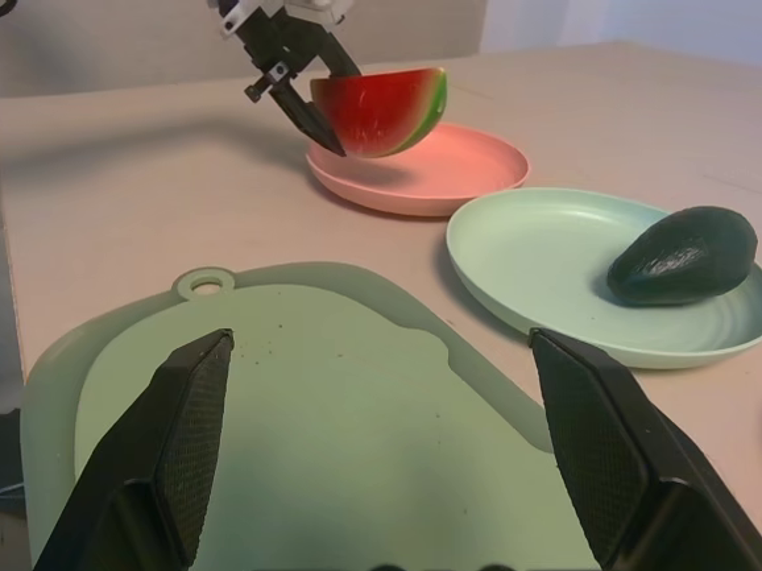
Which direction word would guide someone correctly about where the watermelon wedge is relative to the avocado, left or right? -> left
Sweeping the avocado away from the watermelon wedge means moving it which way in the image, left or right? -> right
